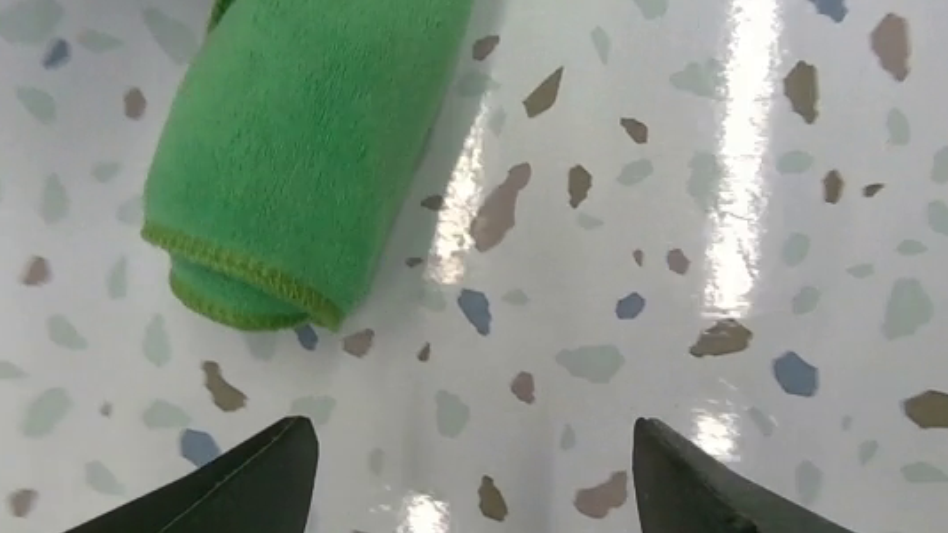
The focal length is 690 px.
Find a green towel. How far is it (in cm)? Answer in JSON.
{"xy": [308, 103], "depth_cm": 16.8}
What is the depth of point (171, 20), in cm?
22.7
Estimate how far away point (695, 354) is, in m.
0.220
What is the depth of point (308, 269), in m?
0.174
